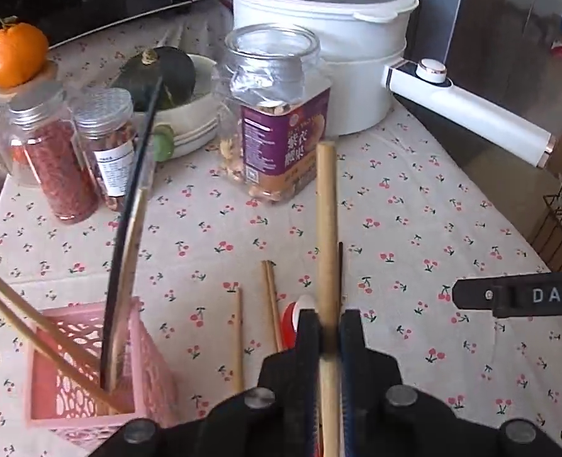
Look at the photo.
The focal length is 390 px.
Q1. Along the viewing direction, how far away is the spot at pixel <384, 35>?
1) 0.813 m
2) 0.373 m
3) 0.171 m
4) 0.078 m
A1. 2

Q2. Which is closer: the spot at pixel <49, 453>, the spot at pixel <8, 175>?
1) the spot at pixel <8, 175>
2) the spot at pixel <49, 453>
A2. 2

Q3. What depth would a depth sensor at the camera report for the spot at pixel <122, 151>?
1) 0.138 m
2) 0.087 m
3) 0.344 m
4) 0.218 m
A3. 3

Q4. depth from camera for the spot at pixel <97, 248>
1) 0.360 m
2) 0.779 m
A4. 1

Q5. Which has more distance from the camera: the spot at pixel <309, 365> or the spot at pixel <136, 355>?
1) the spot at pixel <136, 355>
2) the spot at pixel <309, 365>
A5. 1

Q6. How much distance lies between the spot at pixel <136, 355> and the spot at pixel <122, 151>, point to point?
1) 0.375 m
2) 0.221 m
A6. 2

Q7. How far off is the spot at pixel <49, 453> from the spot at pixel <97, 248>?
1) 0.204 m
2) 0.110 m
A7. 1

